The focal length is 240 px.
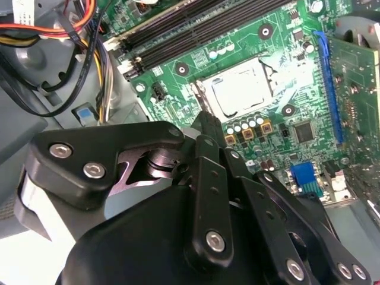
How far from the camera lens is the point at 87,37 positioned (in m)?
0.196

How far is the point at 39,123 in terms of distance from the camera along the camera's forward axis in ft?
0.801

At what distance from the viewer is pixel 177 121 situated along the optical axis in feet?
0.785

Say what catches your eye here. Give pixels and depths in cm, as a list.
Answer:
- cpu (241,89): 20.7 cm

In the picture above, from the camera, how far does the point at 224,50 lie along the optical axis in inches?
7.76

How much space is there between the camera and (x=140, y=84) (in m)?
0.220

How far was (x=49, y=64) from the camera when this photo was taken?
0.752ft

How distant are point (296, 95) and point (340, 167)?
10.0 cm

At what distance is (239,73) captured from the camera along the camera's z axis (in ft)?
0.660

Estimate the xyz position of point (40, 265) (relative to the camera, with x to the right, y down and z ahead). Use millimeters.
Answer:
(-88, 74, 138)

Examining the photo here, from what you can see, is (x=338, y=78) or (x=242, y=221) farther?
(x=338, y=78)

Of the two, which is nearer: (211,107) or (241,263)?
(241,263)

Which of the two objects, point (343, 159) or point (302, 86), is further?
point (343, 159)

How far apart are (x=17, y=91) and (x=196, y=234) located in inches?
10.41

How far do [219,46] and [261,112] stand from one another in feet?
0.241

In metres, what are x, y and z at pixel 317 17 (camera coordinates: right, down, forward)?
(0.097, -0.094, 0.177)

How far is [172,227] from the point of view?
7.0 centimetres
